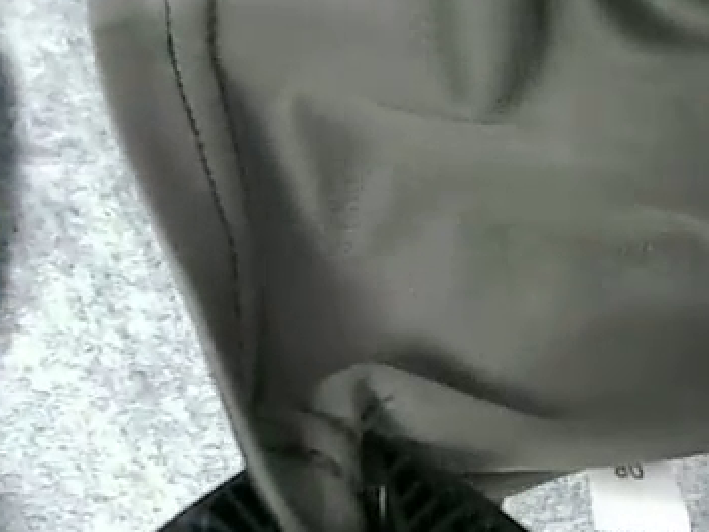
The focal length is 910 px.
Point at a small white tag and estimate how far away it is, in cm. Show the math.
Pixel: (639, 500)
Opposite edges: (591, 499), (681, 499)
Size in pixels = 681 - 591 = 90 px
Physical size ≈ 2.1 cm
Distance = focal length * physical size / size in pixels = 910 * 2.1 / 90 = 21.2 cm
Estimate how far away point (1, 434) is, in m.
0.195
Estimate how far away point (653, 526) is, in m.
0.213
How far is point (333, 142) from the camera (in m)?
0.148
